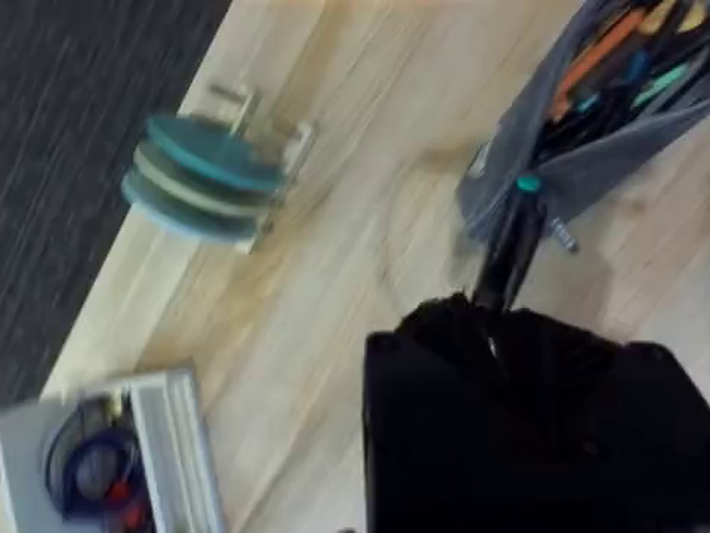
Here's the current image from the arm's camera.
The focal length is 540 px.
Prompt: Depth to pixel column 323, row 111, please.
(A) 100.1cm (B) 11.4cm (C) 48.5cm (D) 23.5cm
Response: C

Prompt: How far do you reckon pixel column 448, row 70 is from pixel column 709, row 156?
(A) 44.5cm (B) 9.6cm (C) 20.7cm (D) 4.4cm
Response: C

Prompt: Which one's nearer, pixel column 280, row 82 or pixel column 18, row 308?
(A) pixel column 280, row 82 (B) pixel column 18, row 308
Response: A

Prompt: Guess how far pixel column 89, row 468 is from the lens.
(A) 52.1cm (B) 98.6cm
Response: A

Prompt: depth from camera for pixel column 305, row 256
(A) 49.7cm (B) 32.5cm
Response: A

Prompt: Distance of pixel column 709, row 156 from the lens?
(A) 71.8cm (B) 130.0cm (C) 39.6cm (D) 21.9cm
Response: C

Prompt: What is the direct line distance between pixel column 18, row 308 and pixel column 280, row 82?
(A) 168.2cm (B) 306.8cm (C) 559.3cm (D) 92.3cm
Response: A

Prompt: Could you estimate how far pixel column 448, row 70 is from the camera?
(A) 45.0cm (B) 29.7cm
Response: A

